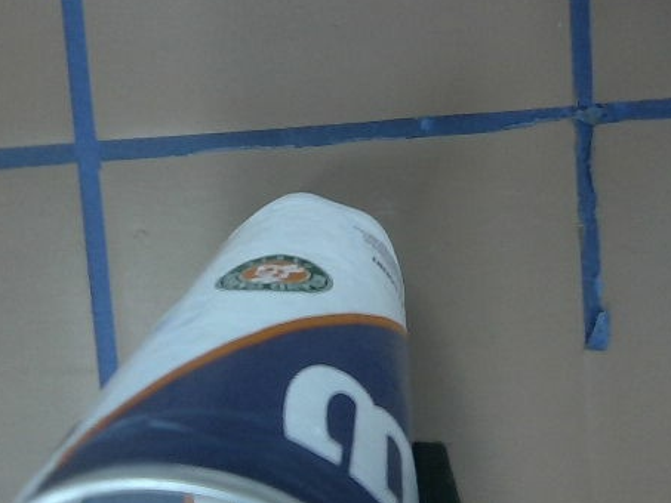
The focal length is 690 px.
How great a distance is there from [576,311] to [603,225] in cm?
4.5

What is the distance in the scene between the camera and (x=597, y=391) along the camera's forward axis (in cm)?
34.7

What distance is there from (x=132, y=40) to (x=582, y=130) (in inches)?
8.86

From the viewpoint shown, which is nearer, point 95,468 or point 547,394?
point 95,468

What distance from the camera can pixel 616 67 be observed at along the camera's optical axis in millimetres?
333

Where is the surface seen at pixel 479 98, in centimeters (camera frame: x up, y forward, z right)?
(7.6, 33.4, 7.1)

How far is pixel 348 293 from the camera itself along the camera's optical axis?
192 millimetres

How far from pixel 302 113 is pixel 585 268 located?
0.529ft

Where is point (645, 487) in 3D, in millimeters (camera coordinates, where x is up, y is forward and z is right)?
(-122, 351, 159)

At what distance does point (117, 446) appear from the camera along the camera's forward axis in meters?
0.13

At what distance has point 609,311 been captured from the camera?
34.3 centimetres

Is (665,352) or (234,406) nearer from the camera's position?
(234,406)

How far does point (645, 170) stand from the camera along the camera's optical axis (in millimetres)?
337

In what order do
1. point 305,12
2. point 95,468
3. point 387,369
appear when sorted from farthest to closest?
point 305,12 → point 387,369 → point 95,468

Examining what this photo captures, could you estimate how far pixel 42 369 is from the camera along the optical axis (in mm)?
348

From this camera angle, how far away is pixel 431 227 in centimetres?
34.0

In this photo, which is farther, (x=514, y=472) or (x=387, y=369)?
(x=514, y=472)

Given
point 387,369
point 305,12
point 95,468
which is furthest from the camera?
point 305,12

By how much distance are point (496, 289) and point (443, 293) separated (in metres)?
0.03

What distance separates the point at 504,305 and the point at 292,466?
0.796 feet

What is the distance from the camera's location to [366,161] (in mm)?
338

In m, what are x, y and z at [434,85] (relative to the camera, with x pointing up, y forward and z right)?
(0.082, 0.334, 0.049)

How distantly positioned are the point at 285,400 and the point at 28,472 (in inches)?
10.75
